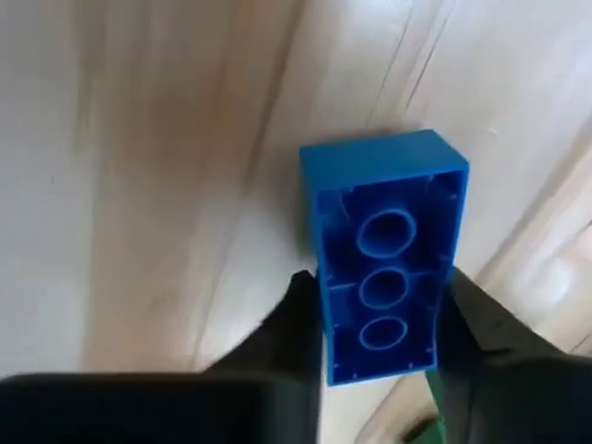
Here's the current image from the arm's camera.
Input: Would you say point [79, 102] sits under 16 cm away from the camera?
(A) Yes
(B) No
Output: (A) Yes
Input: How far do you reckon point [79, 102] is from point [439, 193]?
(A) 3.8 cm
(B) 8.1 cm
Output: (B) 8.1 cm
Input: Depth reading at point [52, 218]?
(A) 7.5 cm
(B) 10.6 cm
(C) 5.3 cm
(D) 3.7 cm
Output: (B) 10.6 cm
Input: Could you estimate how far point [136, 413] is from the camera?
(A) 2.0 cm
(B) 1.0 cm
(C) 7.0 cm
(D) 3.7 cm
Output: (D) 3.7 cm
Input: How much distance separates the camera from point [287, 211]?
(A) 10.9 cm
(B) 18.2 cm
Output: (A) 10.9 cm
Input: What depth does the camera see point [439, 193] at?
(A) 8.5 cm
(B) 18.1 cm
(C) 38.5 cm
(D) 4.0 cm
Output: (A) 8.5 cm
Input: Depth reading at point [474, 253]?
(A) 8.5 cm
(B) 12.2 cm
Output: (B) 12.2 cm
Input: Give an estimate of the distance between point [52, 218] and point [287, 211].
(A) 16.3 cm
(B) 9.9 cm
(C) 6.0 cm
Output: (C) 6.0 cm
